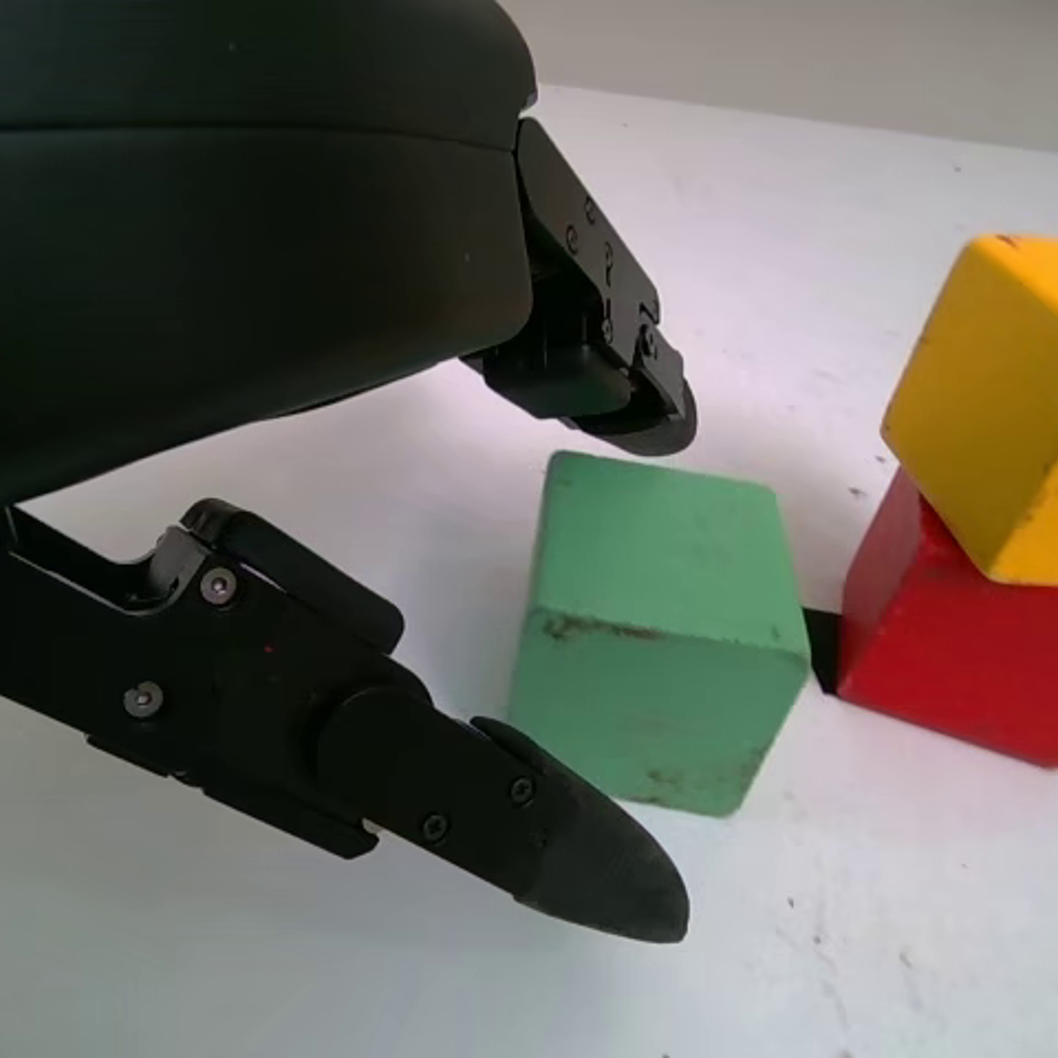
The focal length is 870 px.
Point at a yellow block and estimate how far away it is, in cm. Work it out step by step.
Location: (1023, 419)
Edge pixels: (1022, 239), (1022, 583)
Size in the image = 583 - 239 = 344 px
Physical size ≈ 6.4 cm
Depth = focal length · physical size / size in the image = 870 · 6.4 / 344 = 16.2 cm
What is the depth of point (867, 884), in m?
0.17
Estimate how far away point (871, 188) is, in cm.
46.7
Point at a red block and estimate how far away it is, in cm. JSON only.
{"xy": [1015, 671], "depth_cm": 18.1}
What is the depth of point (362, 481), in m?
0.25
